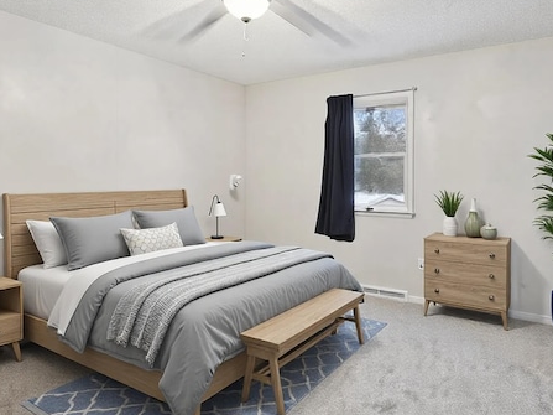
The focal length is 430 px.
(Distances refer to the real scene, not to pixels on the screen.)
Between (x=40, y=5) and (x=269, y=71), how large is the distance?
235 centimetres

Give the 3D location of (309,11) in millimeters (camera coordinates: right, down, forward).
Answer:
(257, -1471, 3230)

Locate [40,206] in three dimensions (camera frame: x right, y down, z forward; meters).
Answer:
(-1.89, -0.01, 3.61)

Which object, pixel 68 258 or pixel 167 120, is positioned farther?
pixel 167 120

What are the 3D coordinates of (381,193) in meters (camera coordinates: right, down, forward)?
(1.18, -0.15, 4.73)

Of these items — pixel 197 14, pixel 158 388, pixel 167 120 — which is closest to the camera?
pixel 158 388

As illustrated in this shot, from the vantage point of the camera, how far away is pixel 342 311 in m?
2.97

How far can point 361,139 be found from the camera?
485 cm

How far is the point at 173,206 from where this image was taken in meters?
4.68

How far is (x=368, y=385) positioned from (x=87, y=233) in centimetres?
234

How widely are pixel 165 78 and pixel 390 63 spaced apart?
2378mm

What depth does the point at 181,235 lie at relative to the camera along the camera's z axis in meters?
4.07

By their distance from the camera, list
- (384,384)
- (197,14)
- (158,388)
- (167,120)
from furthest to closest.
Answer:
(167,120) > (197,14) > (384,384) > (158,388)

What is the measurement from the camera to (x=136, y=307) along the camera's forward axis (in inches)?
95.9

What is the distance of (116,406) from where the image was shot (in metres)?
2.50

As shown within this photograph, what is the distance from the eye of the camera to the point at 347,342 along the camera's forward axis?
3362 mm

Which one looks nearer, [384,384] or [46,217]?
[384,384]

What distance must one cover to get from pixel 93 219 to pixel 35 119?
93cm

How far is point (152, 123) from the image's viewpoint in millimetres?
4493

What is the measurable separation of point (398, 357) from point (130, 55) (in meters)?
3.63

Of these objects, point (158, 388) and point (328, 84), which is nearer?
point (158, 388)

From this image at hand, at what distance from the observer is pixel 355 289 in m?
3.70

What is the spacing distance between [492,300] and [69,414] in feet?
10.6
